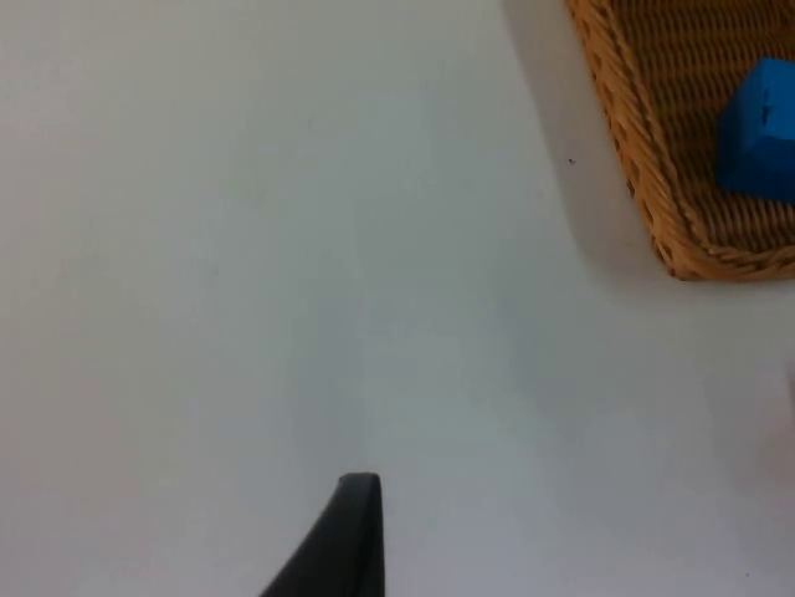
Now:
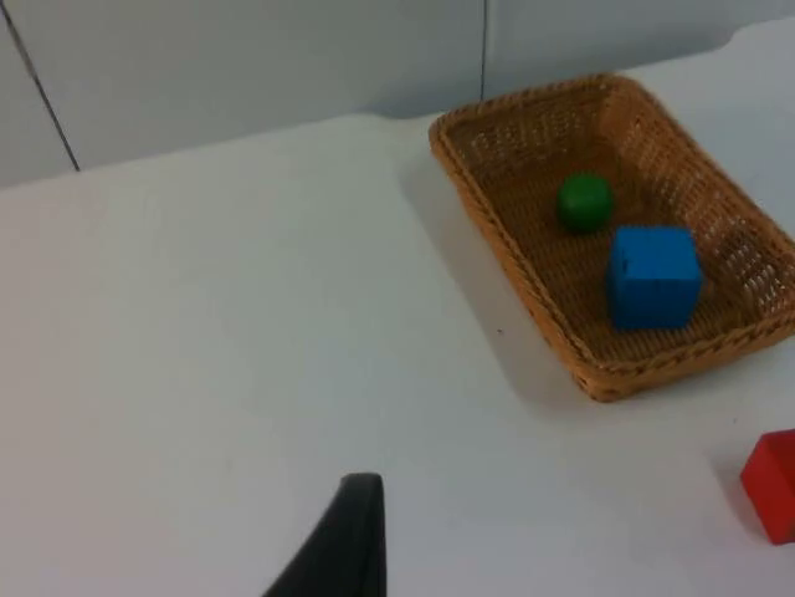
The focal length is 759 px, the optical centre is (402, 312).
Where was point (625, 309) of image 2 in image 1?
[744, 169]
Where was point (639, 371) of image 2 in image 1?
[757, 266]
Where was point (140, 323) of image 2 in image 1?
[115, 58]
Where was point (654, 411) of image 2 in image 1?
[737, 299]
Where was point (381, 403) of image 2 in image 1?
[412, 229]
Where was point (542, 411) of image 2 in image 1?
[605, 275]
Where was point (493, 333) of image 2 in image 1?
[563, 163]
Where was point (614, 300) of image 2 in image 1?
[731, 153]
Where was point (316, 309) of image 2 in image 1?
[344, 83]
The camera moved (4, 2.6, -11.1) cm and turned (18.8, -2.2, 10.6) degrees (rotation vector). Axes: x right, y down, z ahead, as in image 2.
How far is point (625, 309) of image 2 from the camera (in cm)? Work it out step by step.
In image 1: (744, 169)
Lens distortion: small
With the camera's turn undone = (744, 169) rotated by (-18.8, 2.2, -10.6) degrees = (763, 355)
Shift in x = 763 - 625 = 138 px
Pixels from centre = 763 - 402 = 361 px
Depth = (focal length · move right - pixels from centre · move ahead) / shift = (759 · 4 - 361 · (-11.1)) / 138 = (3036 - (-4007.1)) / 138 = 7043.1 / 138 = 51.0 cm
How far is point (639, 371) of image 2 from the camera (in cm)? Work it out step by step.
In image 1: (757, 266)
Lens distortion: small
With the camera's turn undone = (757, 266) rotated by (-18.8, 2.2, -10.6) degrees = (809, 449)
Shift in x = 809 - 639 = 170 px
Pixels from centre = 809 - 402 = 407 px
Depth = (focal length · move right - pixels from centre · move ahead) / shift = (759 · 4 - 407 · (-11.1)) / 170 = (3036 - (-4517.7)) / 170 = 7553.7 / 170 = 44.4 cm
